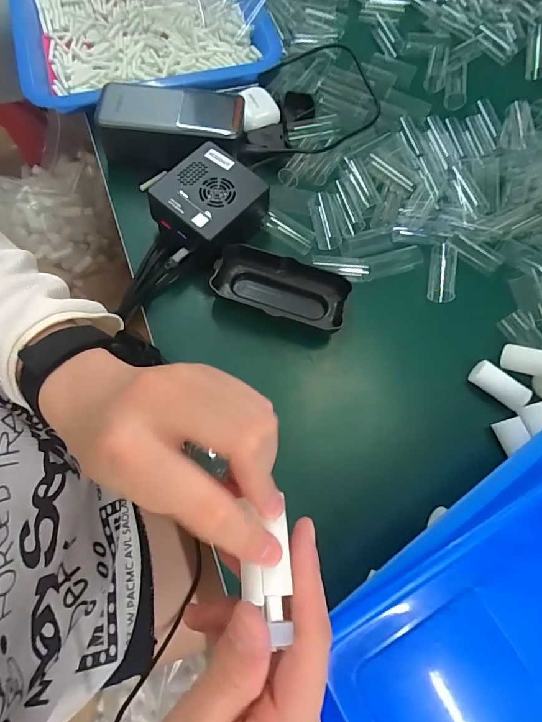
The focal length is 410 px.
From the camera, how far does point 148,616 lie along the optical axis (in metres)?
0.444

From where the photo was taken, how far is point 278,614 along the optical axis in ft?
0.547

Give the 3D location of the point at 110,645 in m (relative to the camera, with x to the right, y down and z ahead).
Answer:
(-0.161, 0.277, 0.407)

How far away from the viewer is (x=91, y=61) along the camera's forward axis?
0.403 m

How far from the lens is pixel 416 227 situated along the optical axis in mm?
384

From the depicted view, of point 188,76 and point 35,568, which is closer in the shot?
point 35,568

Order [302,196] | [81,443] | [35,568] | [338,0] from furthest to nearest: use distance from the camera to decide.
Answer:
[338,0], [302,196], [35,568], [81,443]

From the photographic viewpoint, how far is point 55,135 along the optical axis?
0.767m

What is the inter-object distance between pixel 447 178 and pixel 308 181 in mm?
134

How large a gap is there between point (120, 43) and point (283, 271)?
32.2 centimetres

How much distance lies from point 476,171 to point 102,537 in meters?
0.507

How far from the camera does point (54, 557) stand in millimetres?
322

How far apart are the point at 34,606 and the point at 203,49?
53.3 centimetres

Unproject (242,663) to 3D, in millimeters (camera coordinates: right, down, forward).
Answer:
(-11, 102, 145)

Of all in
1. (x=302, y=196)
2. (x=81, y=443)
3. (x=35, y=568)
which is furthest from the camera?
(x=302, y=196)

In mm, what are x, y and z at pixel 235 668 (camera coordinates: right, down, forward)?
(-13, 104, 146)

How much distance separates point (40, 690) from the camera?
323 millimetres

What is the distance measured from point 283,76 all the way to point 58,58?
23.7cm

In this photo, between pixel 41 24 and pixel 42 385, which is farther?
pixel 41 24

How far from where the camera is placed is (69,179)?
2.651 feet

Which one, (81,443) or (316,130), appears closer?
(81,443)

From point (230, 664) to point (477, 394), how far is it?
0.284 metres

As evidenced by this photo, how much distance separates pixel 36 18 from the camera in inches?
16.35
